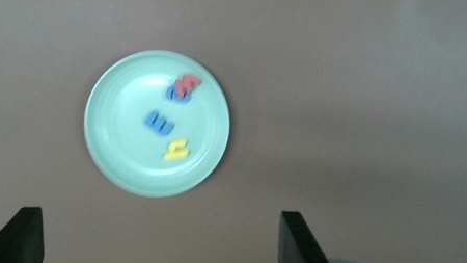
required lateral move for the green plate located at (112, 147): Left.
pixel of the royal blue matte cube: Not in the image.
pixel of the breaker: Not in view.
